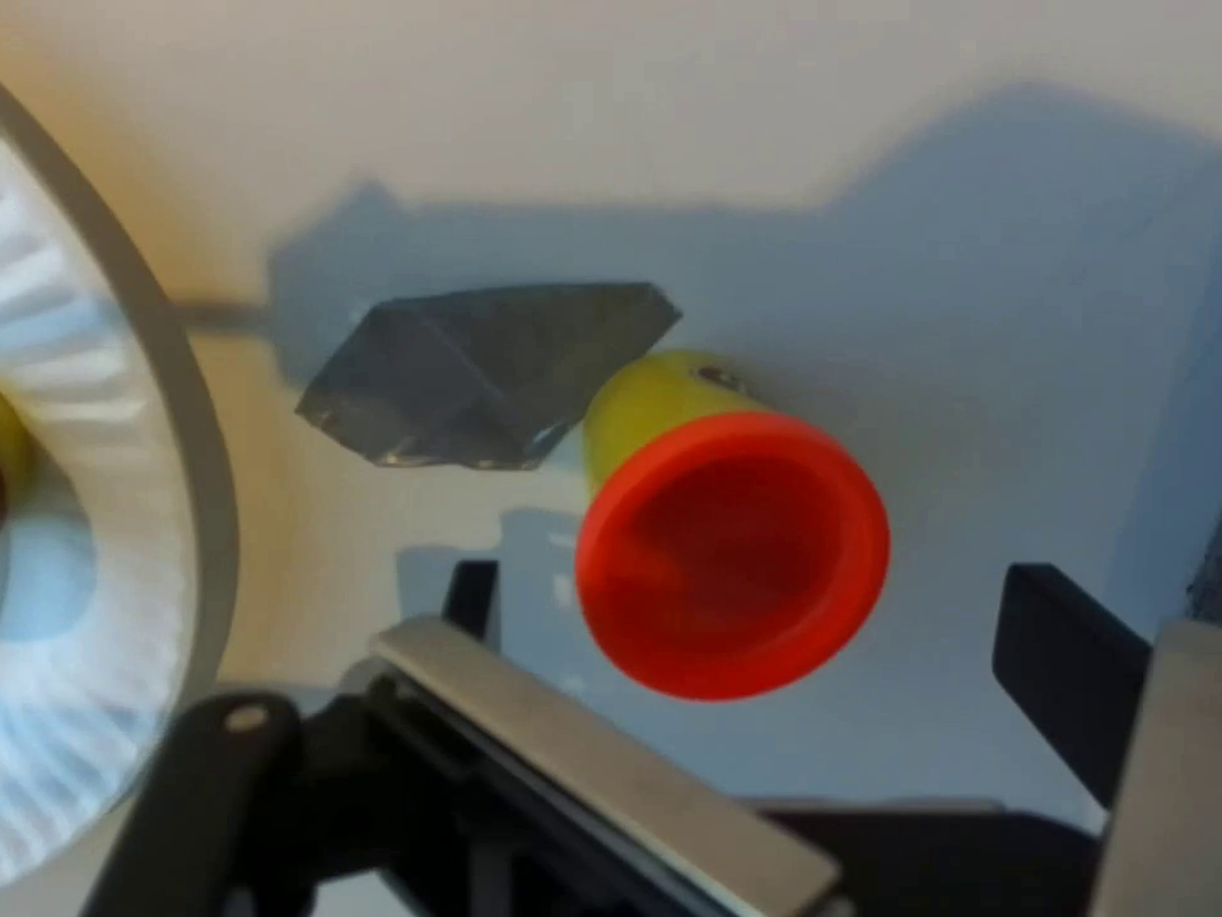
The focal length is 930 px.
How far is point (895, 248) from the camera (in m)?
0.183
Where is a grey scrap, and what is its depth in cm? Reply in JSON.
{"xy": [489, 375], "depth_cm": 18.7}
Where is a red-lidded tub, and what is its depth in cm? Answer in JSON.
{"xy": [719, 536], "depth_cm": 14.7}
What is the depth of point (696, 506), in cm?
14.5
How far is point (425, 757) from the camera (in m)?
0.105
